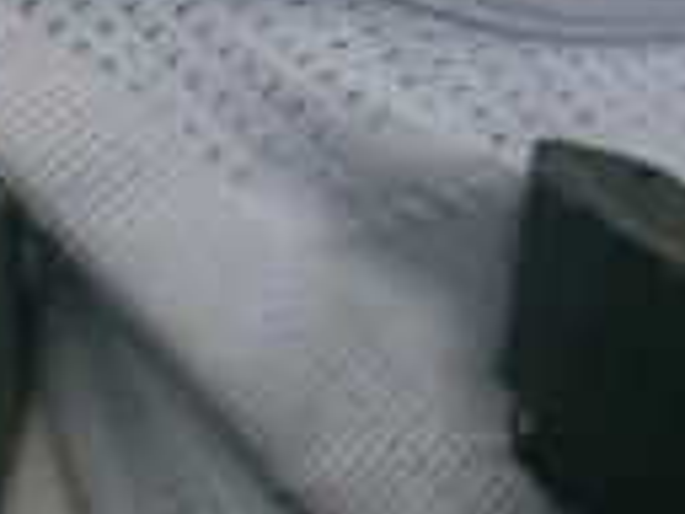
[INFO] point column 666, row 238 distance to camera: 8.6 cm.
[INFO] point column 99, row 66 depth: 10.1 cm.
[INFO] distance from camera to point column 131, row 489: 9.3 cm.
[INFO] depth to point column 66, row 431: 9.5 cm.
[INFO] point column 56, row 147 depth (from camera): 9.4 cm.
